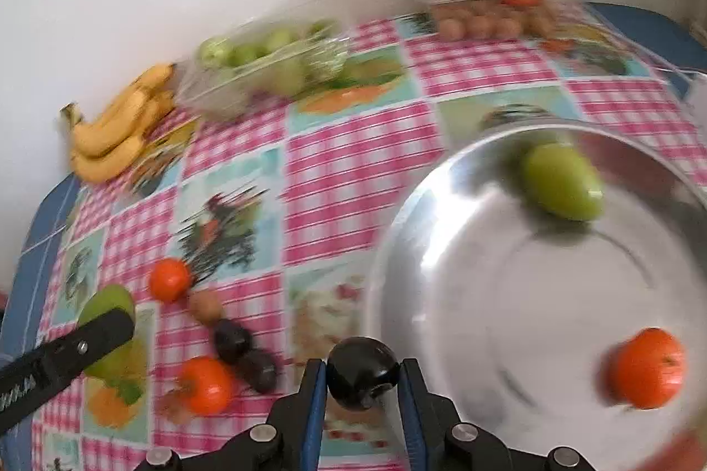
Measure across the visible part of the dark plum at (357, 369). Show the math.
Real size ≈ 2.4 cm
Edges: (335, 346), (381, 395)
Apparent size = sqrt((381 - 335)^2 + (395 - 346)^2) = 67 px
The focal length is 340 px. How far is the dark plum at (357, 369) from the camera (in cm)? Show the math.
Distance from the camera = focal length * real size / apparent size = 340 * 2.4 / 67 = 12.2 cm
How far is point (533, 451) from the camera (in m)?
0.14
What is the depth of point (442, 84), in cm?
24.5
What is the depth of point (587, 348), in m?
0.15
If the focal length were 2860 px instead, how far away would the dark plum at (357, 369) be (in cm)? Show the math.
Distance from the camera = focal length * real size / apparent size = 2860 * 2.4 / 67 = 102.4 cm
